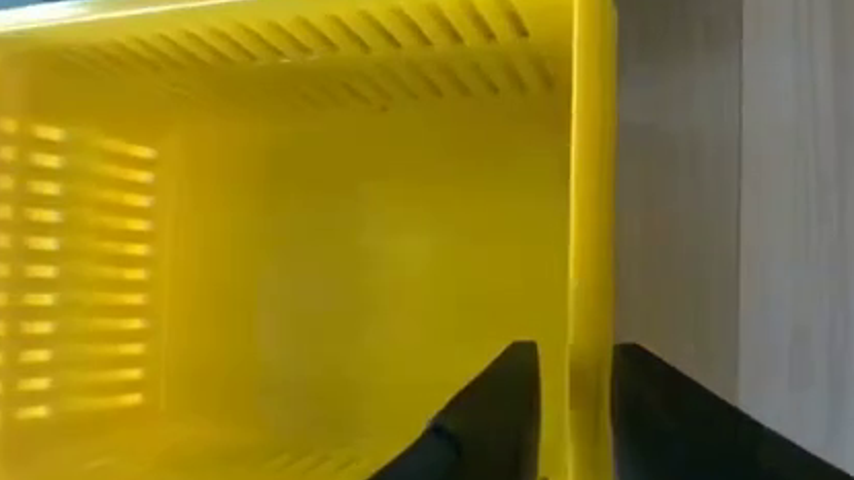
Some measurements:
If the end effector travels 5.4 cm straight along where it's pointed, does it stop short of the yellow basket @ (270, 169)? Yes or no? Yes
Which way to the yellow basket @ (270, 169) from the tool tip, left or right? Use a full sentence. For alignment with the yellow basket @ (270, 169), the direction of travel is left.
